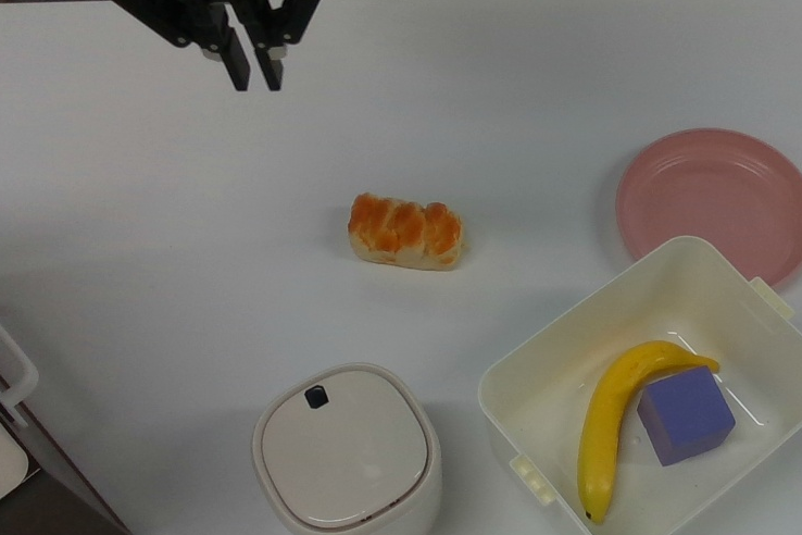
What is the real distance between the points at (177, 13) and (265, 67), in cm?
5.9
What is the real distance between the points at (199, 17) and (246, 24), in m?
0.03
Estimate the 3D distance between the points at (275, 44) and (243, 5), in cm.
4.3
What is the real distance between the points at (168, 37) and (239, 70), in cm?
4.9
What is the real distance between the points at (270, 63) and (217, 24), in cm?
3.8
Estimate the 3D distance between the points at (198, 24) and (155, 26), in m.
0.03
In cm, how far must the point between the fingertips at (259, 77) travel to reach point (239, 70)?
1.7
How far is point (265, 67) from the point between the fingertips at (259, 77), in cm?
2.6
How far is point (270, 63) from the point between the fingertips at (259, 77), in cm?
2.9
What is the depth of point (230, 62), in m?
0.61
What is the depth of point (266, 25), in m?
0.59
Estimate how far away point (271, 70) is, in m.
0.62
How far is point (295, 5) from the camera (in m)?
0.57
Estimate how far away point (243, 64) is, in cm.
63.8
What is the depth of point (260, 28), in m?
0.58
